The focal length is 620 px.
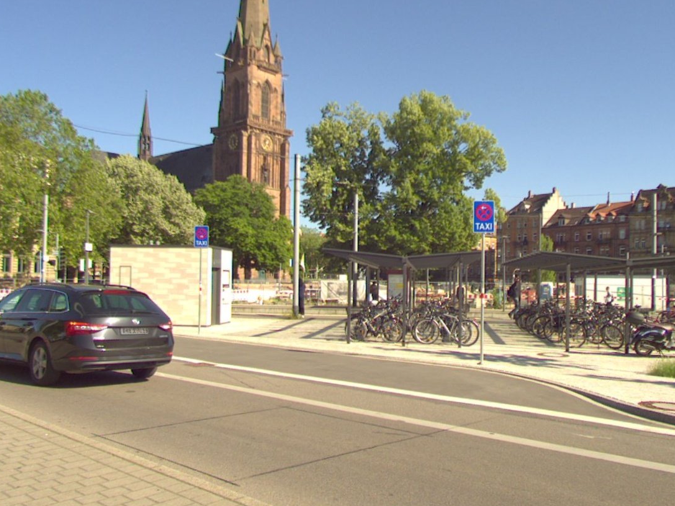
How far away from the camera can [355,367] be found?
12.0 metres

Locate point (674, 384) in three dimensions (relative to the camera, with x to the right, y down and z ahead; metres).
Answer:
(5.71, 2.15, 10.20)

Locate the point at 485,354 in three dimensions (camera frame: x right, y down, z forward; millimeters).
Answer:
(3664, 2450, 15161)

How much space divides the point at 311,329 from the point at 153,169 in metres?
58.0

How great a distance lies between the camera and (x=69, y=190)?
6949 centimetres

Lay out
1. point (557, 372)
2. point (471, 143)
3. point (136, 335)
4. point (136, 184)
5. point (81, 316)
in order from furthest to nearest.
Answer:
point (136, 184)
point (471, 143)
point (557, 372)
point (136, 335)
point (81, 316)

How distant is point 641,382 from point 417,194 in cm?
5208

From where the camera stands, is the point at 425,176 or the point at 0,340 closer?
the point at 0,340

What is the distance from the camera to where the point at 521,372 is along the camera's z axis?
1095cm

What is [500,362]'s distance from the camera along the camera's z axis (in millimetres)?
13000

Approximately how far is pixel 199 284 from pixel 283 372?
1164cm

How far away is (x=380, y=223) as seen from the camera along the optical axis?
6646 centimetres

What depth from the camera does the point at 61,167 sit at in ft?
205

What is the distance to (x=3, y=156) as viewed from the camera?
61.7 meters

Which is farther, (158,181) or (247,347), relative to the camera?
(158,181)

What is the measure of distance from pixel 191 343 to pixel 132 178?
60.9 metres

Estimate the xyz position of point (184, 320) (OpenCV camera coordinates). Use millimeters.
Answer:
(-5440, 2348, 22279)

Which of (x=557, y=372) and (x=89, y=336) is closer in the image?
(x=89, y=336)

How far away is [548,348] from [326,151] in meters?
49.2

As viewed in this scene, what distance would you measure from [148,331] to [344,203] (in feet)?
173

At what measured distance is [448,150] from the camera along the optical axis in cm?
6142

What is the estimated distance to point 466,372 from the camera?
36.7ft

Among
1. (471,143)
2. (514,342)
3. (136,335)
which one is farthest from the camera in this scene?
(471,143)
